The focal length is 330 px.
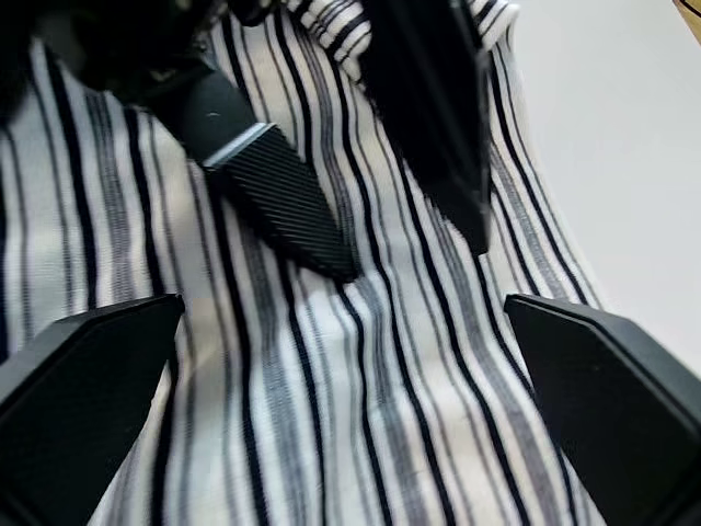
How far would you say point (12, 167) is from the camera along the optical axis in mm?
100

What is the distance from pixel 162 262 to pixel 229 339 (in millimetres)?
32

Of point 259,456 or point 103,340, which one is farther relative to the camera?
point 259,456

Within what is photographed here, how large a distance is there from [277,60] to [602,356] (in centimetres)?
14.6

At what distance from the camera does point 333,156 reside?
13.1cm

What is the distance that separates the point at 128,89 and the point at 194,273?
2.08 inches

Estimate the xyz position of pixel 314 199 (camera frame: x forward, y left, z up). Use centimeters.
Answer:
(11.4, 1.2, 2.8)

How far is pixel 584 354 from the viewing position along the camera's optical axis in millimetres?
65

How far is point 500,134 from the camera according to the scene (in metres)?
0.156

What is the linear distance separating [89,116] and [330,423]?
0.413 ft

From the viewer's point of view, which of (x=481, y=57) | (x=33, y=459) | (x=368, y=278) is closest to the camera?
(x=33, y=459)

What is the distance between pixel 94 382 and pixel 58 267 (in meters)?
0.052

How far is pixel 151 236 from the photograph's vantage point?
10.4cm

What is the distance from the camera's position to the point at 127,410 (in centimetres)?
7.4

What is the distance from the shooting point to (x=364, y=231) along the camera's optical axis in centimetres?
12.6

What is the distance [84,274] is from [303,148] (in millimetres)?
84

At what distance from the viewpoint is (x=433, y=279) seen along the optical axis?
0.126 m

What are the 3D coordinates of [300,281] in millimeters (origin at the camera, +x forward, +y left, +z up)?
(113, 17, 0)

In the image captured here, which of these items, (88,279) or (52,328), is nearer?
(52,328)

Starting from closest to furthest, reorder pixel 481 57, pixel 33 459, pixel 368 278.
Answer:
pixel 33 459, pixel 481 57, pixel 368 278

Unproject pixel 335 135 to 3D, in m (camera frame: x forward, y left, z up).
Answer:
(0.133, 0.005, 0.059)

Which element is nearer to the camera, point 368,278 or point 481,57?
point 481,57

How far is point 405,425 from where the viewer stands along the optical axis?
0.106 m
